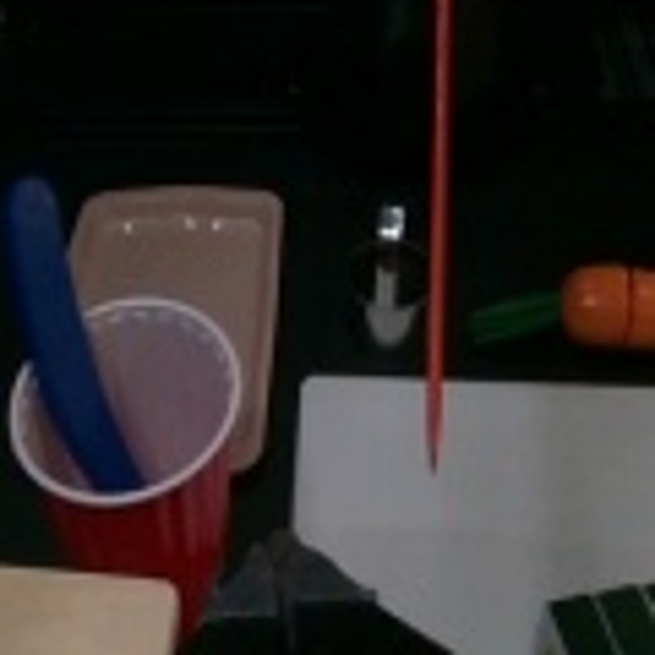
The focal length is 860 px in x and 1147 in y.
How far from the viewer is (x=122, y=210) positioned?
1.993ft

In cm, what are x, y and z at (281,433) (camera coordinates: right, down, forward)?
(-2.6, 4.5, 47.7)

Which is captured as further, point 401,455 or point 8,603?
point 401,455

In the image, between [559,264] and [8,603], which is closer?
[8,603]

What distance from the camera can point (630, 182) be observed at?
2.095 ft

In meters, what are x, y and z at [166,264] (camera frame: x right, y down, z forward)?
(-0.109, -0.031, 0.576)

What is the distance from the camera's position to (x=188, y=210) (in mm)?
608

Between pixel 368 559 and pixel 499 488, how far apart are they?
0.263 ft

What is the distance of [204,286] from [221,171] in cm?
10.8

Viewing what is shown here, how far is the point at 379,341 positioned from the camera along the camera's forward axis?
1.707 feet

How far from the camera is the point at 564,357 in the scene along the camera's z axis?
528 mm

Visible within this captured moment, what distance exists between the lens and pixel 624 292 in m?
0.508

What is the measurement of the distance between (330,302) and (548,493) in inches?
6.72

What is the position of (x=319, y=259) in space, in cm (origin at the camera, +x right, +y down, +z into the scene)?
(-0.6, -3.4, 58.3)

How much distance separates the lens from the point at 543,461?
469 mm

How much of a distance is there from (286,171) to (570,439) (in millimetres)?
271

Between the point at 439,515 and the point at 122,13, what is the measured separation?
0.515 metres

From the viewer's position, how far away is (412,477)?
18.05 inches

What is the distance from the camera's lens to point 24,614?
10.39 inches

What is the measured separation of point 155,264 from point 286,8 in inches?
11.51
